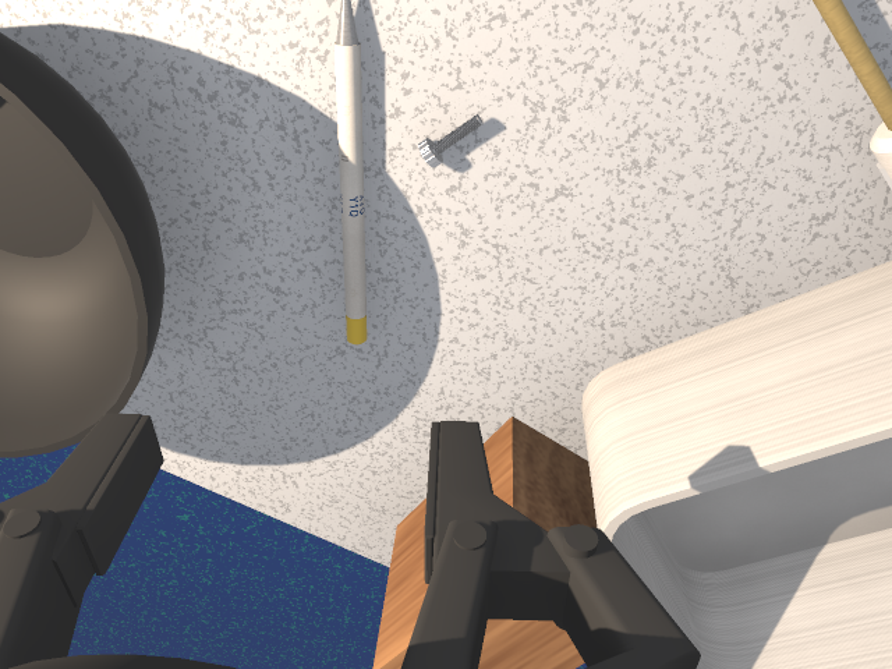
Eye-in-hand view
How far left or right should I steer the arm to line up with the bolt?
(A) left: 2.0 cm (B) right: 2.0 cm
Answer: B
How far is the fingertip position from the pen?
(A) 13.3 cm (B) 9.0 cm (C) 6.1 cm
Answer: A
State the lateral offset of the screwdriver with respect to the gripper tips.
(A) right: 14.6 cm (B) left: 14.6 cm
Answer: A
